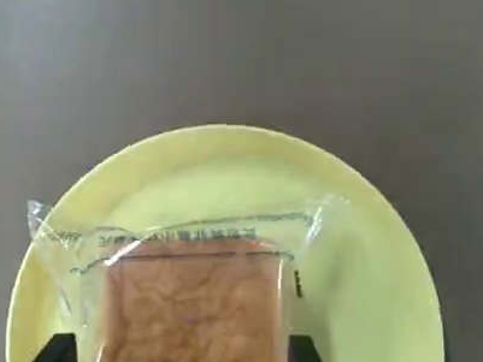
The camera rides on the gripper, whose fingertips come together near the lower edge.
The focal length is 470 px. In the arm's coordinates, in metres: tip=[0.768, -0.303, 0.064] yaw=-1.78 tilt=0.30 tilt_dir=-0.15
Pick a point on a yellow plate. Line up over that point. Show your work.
Yellow plate: at (371, 318)
Where the gripper would land: (185, 348)
Gap right in the picture: about 0.081 m
Gap up in the picture: about 0.006 m
Picture right, in the arm's axes = (cos(yaw), sin(yaw)) = (cos(-1.78), sin(-1.78)) = (-0.208, -0.978)
Picture up, in the arm's axes = (-sin(yaw), cos(yaw)) = (0.978, -0.208)
Move = gap right * picture right + gap up * picture up = 0.081 * (-0.208, -0.978) + 0.006 * (0.978, -0.208) = (-0.011, -0.080) m
Target = tip + move = (0.768, -0.303) + (-0.011, -0.080) = (0.757, -0.383) m
Distance to move = sqrt((-0.011)^2 + (-0.080)^2) = 0.081 m
Lined up before the move (within 0.02 m)? 0.081 >= 0.02, so no
